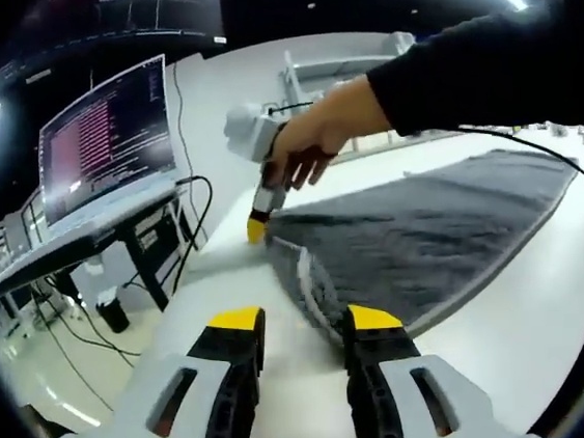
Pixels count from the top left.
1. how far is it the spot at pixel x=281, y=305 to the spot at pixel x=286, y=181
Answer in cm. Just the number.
18
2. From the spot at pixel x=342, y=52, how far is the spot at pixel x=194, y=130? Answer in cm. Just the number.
241
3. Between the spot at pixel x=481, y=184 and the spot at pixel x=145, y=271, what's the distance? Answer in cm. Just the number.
66
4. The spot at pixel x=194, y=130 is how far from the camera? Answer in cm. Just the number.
246
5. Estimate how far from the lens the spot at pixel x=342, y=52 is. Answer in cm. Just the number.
253
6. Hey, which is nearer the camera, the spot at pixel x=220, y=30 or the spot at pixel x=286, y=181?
spot at pixel x=286, y=181
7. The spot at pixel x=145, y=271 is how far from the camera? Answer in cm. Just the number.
39
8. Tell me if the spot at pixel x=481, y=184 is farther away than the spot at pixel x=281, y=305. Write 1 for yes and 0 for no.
1
